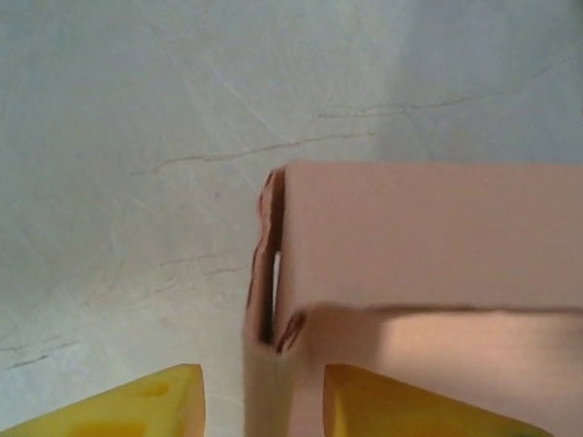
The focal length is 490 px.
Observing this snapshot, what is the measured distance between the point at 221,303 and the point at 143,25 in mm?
78

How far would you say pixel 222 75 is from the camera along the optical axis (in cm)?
13.3

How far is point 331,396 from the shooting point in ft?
0.278

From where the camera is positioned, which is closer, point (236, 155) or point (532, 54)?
point (236, 155)

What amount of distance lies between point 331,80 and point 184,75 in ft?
0.142

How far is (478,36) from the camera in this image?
162mm

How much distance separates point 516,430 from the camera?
68 millimetres

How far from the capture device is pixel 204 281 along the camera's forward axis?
0.135 m

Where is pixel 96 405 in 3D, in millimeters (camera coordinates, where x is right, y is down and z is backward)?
(-29, 28, -72)

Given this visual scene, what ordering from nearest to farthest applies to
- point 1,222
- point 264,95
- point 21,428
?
1. point 21,428
2. point 1,222
3. point 264,95

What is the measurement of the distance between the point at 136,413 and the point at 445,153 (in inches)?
4.93

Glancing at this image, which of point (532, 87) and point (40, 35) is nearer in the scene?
point (40, 35)

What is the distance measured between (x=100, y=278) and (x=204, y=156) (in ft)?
0.140

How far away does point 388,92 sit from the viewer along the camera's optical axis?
0.151 meters

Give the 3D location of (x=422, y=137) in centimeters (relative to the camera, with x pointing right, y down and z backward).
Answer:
(4.1, -2.6, -15.7)

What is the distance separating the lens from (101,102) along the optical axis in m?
0.122

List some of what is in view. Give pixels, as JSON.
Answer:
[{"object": "box", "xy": [467, 255]}]

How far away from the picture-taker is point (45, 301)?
121 mm
